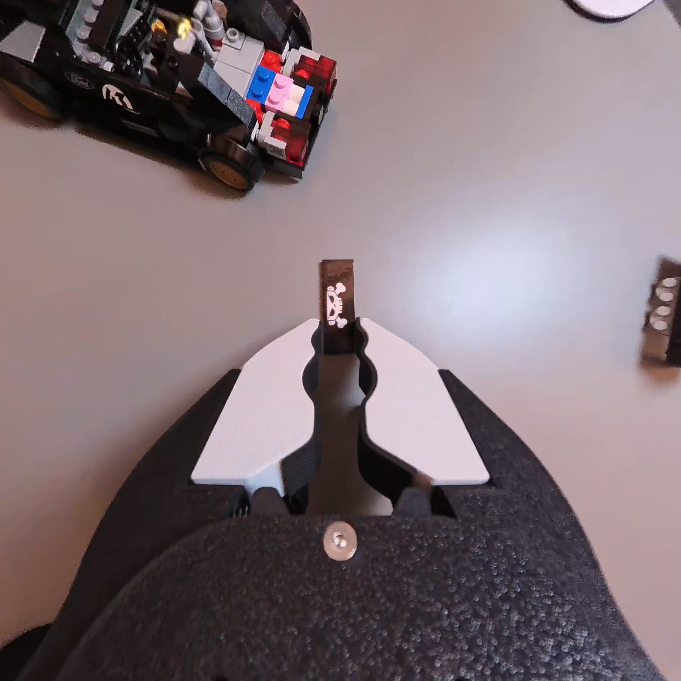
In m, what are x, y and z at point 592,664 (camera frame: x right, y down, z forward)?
(0.033, 0.043, 0.038)

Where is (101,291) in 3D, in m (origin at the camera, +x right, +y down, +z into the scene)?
(-0.119, -0.024, 0.142)

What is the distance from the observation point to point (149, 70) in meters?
0.127

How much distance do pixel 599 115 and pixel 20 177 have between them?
0.309 m

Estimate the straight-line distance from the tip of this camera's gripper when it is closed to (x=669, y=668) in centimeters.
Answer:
25.1

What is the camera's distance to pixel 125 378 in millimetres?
141

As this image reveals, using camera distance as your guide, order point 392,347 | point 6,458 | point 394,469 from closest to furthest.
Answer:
point 394,469, point 392,347, point 6,458

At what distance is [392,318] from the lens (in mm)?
150

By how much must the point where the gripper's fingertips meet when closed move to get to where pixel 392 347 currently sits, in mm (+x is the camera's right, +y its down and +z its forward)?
(19, 11, -38)

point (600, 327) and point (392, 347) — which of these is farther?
point (600, 327)

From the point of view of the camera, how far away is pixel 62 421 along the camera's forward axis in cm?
13.8

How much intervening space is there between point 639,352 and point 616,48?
17.5cm

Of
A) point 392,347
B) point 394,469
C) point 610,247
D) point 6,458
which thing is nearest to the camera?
point 394,469

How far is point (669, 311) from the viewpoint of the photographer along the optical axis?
15.1 cm

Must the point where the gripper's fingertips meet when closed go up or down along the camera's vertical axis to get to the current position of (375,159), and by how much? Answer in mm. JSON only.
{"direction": "up", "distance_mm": 89}

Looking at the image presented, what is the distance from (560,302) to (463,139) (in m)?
0.103

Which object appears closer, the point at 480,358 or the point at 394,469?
the point at 394,469

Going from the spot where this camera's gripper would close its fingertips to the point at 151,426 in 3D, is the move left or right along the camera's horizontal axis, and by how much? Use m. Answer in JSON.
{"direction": "left", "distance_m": 0.093}

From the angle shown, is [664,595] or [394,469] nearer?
[394,469]

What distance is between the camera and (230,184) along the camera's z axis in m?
0.145

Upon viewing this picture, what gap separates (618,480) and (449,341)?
118 mm

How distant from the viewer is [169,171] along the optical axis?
0.146 m

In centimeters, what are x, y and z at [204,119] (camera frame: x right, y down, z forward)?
(-5.8, -9.4, 12.2)

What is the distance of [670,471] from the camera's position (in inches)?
6.12

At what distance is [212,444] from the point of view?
0.071m

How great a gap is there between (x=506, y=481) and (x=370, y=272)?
0.112 metres

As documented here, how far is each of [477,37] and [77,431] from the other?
0.969 ft
